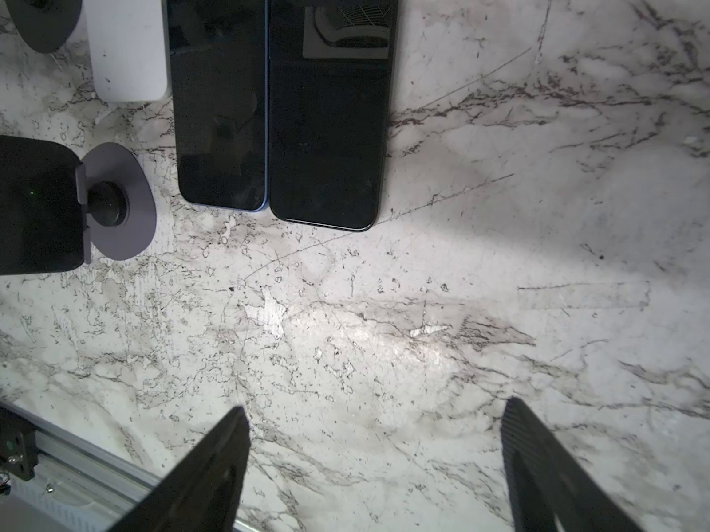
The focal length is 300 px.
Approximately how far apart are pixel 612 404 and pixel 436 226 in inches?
5.05

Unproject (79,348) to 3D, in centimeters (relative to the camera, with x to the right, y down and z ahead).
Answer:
(-26.2, 7.3, 28.9)

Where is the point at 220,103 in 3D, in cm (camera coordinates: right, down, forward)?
(-8.3, -9.4, 18.2)

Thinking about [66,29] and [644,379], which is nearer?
[644,379]

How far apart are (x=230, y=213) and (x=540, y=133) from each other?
0.621 ft

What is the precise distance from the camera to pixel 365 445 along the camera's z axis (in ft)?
0.695

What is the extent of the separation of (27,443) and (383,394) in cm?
41.9

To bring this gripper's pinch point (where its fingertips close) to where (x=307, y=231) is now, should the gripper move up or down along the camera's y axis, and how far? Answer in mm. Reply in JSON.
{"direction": "up", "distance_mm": 68}

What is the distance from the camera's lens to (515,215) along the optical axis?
0.153 meters

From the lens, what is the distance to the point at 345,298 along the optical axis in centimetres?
19.3

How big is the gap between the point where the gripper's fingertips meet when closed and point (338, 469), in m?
0.158

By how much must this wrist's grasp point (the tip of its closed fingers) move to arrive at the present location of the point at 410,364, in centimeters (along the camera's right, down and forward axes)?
(3.5, 1.1, 9.3)

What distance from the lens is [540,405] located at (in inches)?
6.70

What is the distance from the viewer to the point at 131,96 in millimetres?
202

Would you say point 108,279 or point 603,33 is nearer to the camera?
point 603,33

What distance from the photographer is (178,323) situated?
0.242 metres

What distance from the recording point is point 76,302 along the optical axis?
10.85 inches

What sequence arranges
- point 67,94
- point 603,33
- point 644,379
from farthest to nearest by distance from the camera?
point 67,94, point 644,379, point 603,33

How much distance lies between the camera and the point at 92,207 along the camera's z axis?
230 millimetres

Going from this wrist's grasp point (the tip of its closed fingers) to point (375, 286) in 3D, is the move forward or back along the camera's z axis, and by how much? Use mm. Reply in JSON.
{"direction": "forward", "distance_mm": 89}

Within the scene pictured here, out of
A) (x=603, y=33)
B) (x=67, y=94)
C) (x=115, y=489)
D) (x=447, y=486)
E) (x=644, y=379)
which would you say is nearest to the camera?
(x=603, y=33)

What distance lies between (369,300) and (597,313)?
121 millimetres

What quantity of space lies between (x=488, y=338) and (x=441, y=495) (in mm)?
110

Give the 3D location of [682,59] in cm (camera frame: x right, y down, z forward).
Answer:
(13.9, -8.2, 12.1)

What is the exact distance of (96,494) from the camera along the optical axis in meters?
0.329

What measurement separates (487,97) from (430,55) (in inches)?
1.40

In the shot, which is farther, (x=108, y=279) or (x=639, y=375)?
(x=108, y=279)
